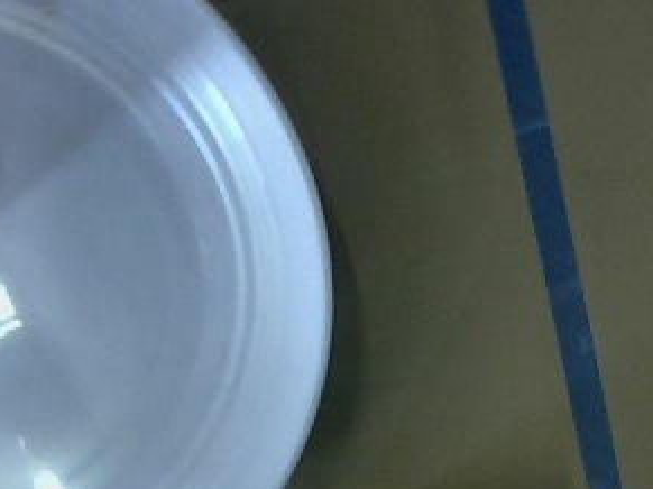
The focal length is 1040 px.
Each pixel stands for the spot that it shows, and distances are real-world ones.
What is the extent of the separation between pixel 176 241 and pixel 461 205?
77mm

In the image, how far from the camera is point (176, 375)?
0.272 m

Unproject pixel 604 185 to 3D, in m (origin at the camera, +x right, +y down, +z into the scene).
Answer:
(0.075, -0.016, 0.289)

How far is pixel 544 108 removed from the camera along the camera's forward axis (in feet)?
0.928

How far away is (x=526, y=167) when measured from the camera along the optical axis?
11.20 inches

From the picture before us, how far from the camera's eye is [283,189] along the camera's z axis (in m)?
0.255

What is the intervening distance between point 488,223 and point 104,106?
106 millimetres

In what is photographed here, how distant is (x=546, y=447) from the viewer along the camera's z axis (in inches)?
11.76

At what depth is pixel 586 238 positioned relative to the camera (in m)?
0.291

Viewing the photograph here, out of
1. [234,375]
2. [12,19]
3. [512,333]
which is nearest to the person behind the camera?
[12,19]

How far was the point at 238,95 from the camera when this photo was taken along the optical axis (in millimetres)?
251

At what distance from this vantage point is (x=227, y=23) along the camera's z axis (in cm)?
25.8

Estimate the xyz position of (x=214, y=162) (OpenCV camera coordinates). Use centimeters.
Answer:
(-2.8, -2.0, 26.1)

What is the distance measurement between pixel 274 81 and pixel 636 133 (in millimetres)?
98

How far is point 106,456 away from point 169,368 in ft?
0.098

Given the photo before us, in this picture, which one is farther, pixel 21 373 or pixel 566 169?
pixel 566 169

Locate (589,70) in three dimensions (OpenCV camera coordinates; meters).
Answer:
(0.068, -0.045, 0.283)

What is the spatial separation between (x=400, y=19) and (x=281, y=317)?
8.2cm

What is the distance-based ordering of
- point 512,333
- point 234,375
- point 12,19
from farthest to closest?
point 512,333
point 234,375
point 12,19

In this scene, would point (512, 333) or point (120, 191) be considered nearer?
point (120, 191)

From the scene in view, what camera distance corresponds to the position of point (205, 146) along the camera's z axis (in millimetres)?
260

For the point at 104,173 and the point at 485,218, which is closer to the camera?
the point at 104,173

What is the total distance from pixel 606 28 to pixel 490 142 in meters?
0.042
